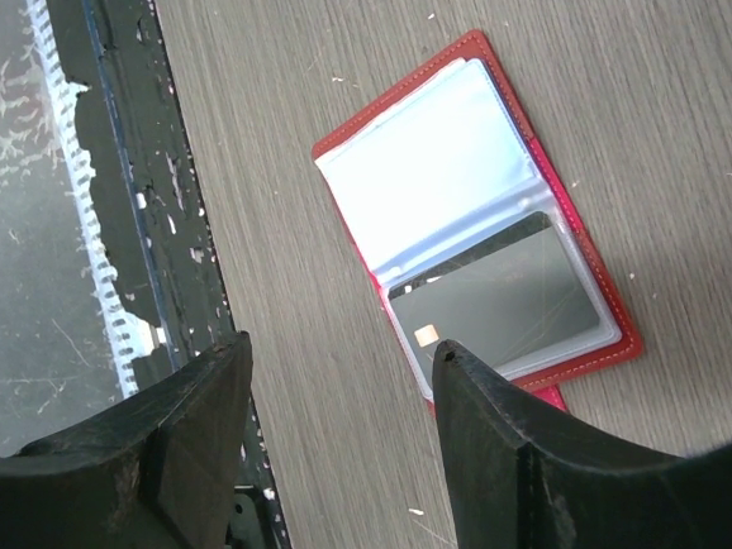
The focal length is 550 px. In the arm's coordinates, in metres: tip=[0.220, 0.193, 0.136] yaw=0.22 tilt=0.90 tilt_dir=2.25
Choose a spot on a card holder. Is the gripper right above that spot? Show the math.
Card holder: at (470, 239)
Spot straight below the gripper: (469, 302)
Error right in the picture ≈ -0.001 m
Error up in the picture ≈ 0.029 m
Picture right, in the arm's axes = (cos(yaw), sin(yaw)) = (cos(0.22), sin(0.22)) = (0.976, 0.218)
Picture up, in the arm's axes = (-sin(yaw), cos(yaw)) = (-0.218, 0.976)
Move = error right × picture right + error up × picture up = -0.001 × (0.976, 0.218) + 0.029 × (-0.218, 0.976) = (-0.007, 0.028) m
New position = tip + move = (0.220, 0.193) + (-0.007, 0.028) = (0.213, 0.221) m
Distance to move = √((-0.007)² + 0.028²) = 0.029 m
Lined up (within 0.02 m)? 0.029 ≥ 0.02, so no
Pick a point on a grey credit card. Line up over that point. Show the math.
Grey credit card: at (500, 300)
Spot straight below the gripper: (469, 302)
Error right in the picture ≈ 0.014 m
Error up in the picture ≈ 0.002 m
Picture right, in the arm's axes = (cos(yaw), sin(yaw)) = (cos(0.22), sin(0.22)) = (0.976, 0.218)
Picture up, in the arm's axes = (-sin(yaw), cos(yaw)) = (-0.218, 0.976)
Move = error right × picture right + error up × picture up = 0.014 × (0.976, 0.218) + 0.002 × (-0.218, 0.976) = (0.013, 0.005) m
New position = tip + move = (0.220, 0.193) + (0.013, 0.005) = (0.233, 0.198) m
Distance to move = √(0.013² + 0.005²) = 0.014 m
Lined up already (within 0.02 m)? 0.014 < 0.02, so yes
